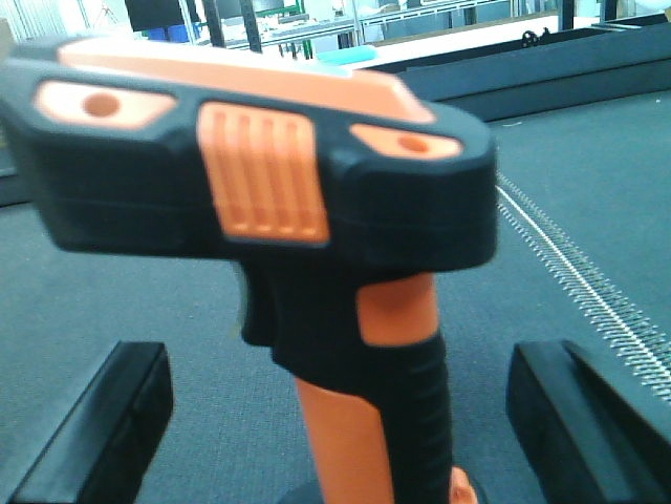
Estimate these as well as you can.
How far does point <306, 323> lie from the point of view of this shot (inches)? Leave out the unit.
4.6
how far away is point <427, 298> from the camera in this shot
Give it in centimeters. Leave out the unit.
11.6
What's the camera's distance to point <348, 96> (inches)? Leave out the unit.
4.3
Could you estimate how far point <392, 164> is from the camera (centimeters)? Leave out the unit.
9.6
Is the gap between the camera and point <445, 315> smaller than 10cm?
No
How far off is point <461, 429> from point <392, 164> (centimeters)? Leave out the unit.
18.4
